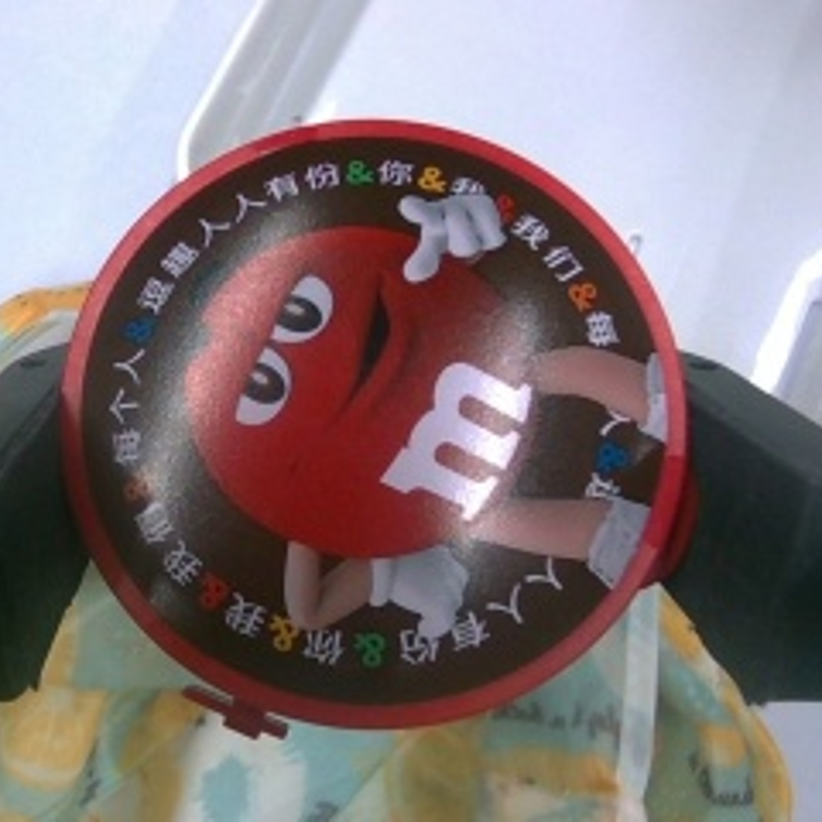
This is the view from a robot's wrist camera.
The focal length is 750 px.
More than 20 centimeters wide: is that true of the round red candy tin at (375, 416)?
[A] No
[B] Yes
A
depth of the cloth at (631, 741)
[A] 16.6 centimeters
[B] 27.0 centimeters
A
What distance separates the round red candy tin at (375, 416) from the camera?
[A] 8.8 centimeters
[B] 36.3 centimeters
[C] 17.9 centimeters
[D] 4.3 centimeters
A
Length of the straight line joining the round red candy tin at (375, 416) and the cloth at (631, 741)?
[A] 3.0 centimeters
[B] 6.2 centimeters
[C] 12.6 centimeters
C
